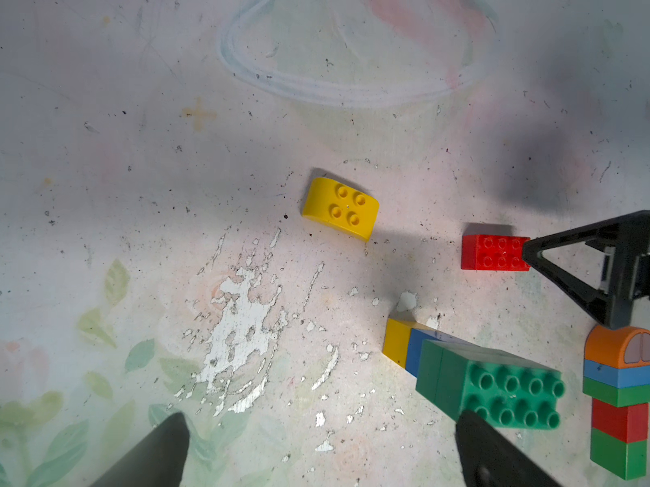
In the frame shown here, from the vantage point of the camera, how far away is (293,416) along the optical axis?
0.739ft

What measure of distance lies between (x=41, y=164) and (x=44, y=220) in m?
0.036

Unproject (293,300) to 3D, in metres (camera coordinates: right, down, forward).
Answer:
(-0.027, 0.046, 0.228)

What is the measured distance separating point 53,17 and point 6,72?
4.7 centimetres

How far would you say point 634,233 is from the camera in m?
0.194

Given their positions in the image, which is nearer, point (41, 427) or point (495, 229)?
point (41, 427)

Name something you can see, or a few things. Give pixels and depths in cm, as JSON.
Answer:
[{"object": "green brick", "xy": [489, 384], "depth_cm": 13.4}, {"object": "yellow rounded brick", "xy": [341, 208], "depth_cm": 21.9}]

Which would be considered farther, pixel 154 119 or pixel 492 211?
pixel 492 211

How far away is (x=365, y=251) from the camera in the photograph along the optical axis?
0.808 feet

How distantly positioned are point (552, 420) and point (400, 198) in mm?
179

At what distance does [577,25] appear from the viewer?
1.044 ft

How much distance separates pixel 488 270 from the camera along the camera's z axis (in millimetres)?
255

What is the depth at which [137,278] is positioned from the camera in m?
0.200

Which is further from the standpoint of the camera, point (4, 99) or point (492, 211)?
point (492, 211)

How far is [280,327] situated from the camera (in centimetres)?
22.5

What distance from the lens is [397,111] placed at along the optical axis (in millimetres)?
259

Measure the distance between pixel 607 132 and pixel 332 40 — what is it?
1.087ft

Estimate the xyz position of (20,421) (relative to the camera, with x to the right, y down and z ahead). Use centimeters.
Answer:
(-21.1, 11.5, 17.8)
